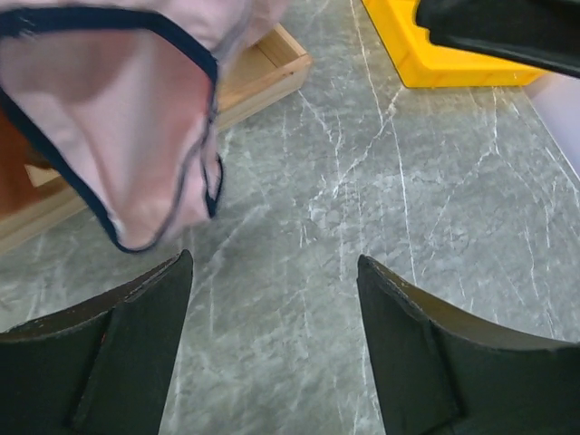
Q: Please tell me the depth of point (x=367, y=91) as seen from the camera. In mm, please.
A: 573 mm
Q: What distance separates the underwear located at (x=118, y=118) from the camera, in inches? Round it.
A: 7 in
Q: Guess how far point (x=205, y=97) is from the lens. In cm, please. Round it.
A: 19 cm
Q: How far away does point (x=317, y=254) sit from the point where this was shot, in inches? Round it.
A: 17 in
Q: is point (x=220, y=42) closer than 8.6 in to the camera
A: yep
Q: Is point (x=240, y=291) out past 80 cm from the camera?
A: nope
